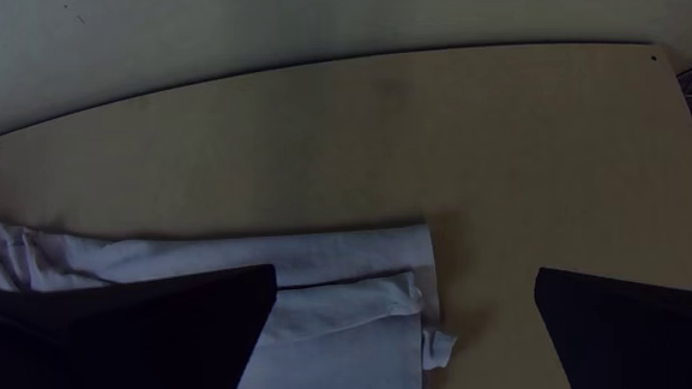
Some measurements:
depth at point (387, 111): 37.4cm
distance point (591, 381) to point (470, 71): 34.8cm
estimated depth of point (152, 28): 37.2cm
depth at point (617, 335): 6.2cm
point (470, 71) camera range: 37.2cm
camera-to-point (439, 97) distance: 36.8cm
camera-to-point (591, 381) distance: 7.0cm
